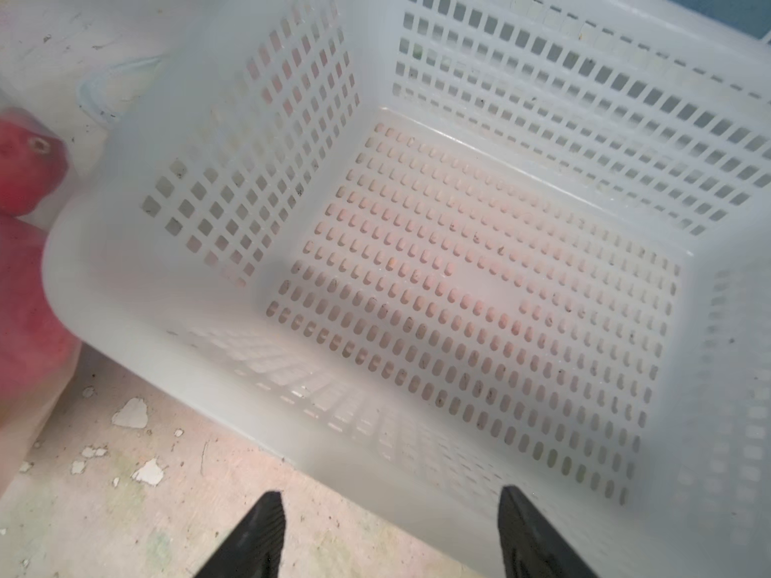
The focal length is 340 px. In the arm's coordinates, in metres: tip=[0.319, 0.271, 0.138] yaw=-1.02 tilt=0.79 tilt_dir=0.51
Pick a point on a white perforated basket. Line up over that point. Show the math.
White perforated basket: at (147, 321)
Going straight down, the gripper lands at: (381, 496)
Error right in the picture ≈ -0.089 m
Error up in the picture ≈ 0.057 m
Picture right, in the arm's axes = (cos(yaw), sin(yaw)) = (cos(-1.02), sin(-1.02)) = (0.523, -0.852)
Picture up, in the arm's axes = (-sin(yaw), cos(yaw)) = (0.852, 0.523)
Move = error right · picture right + error up · picture up = -0.089 · (0.523, -0.852) + 0.057 · (0.852, 0.523) = (0.002, 0.106) m
Target = tip + move = (0.319, 0.271) + (0.002, 0.106) = (0.321, 0.377) m
Length of the move = √(0.002² + 0.106²) = 0.106 m
Lined up already (within 0.02 m)? 0.106 ≥ 0.02, so no
